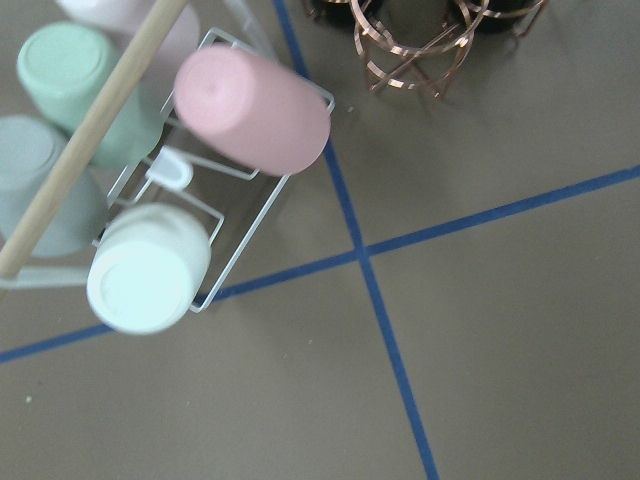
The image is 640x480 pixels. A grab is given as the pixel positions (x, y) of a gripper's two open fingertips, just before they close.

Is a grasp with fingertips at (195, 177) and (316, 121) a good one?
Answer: No

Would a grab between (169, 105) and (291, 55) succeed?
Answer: Yes

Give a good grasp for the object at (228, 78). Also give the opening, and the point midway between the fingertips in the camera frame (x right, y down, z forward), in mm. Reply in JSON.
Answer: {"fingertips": [[188, 139], [287, 64]], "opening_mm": 78, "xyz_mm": [-52, -88, 291]}

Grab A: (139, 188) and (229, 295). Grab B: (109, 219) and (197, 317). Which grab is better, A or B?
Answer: B

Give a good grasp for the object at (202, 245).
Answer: [[126, 206], [142, 347]]

